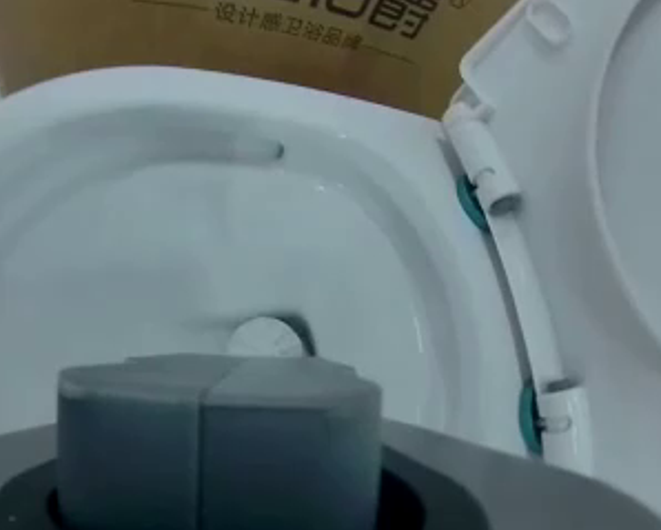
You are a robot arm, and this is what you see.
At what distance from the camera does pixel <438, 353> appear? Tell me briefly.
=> Around 10.3 inches.
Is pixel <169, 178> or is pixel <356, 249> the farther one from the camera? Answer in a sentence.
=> Pixel <356, 249> is further.
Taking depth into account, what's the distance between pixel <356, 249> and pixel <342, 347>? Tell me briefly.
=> Looks like 3.7 inches.
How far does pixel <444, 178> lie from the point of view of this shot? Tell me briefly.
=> Approximately 10.7 inches.
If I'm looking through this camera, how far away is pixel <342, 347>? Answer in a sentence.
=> It's 12.5 inches away.
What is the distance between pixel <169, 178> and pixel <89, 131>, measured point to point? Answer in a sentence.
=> That's roughly 2.9 inches.
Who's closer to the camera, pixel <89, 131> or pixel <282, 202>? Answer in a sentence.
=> Pixel <89, 131> is closer.
